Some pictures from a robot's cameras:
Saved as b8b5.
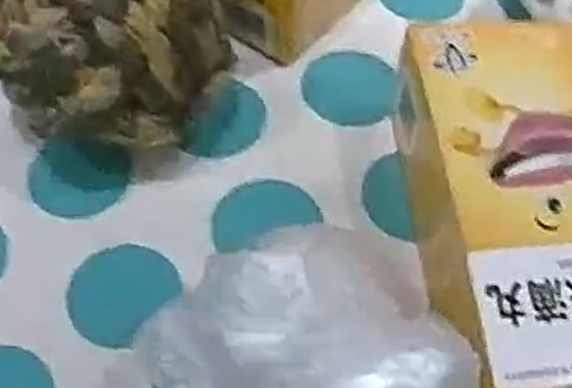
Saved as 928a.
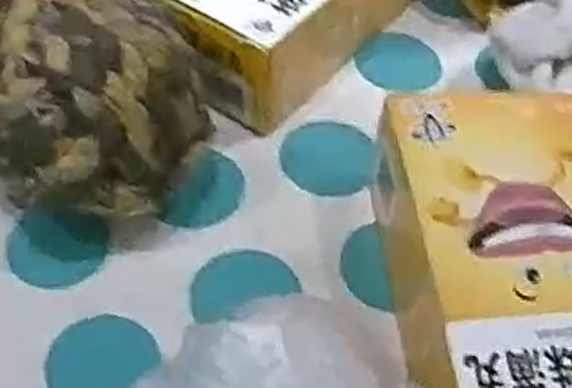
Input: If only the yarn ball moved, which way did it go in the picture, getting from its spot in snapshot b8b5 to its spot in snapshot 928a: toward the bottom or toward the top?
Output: toward the bottom
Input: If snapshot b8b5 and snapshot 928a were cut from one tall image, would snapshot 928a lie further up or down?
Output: up
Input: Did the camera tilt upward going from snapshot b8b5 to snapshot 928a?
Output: yes
